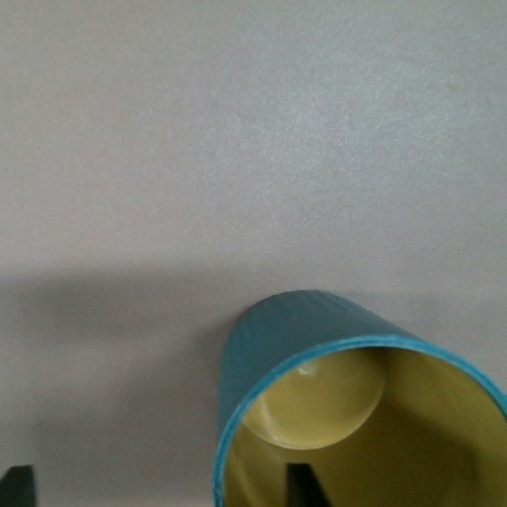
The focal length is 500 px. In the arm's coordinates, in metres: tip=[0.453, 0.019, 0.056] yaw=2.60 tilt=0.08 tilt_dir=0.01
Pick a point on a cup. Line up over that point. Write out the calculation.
Cup: pixel (424, 456)
Spot straight below the gripper: (177, 410)
Error right in the image ≈ 0.090 m
Error up in the image ≈ 0.003 m
Image right, in the arm's axes = (cos(yaw), sin(yaw)) = (cos(2.60), sin(2.60)) = (-0.857, 0.516)
Image up, in the arm's axes = (-sin(yaw), cos(yaw)) = (-0.516, -0.857)
Move = error right × image right + error up × image up = 0.090 × (-0.857, 0.516) + 0.003 × (-0.516, -0.857) = (-0.079, 0.044) m
New position = tip + move = (0.453, 0.019) + (-0.079, 0.044) = (0.374, 0.063) m
Distance to move = √((-0.079)² + 0.044²) = 0.090 m
Lined up already (within 0.02 m)? 0.090 ≥ 0.02, so no
